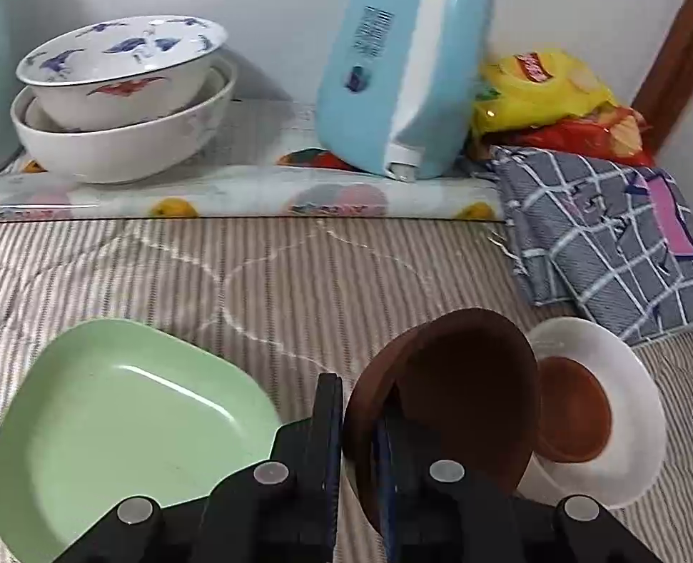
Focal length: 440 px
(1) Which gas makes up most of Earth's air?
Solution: Nitrogen
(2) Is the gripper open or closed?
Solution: It is partly closed, gripping the rim of a brown bowl.
(3) distance camera the pale green plate seen at (125, 422)
Answer in cm.
Solution: Approximately 20.2cm.
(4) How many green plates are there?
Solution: Just one
(5) Tell me which of the white bowl seen at (633, 408) and the folded checked cloth seen at (610, 236) sits nearer to the lens.
Solution: It looks like the white bowl is nearer.
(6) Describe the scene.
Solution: A black gripper holds a brown bowl above a striped, quilted cloth, with a green plate on the left and a white bowl on the right. Behind them, a ledge with a fruit-print cover holds stacked patterned bowls and a light blue container. Yellow and red packets and a folded checked cloth are at the right.
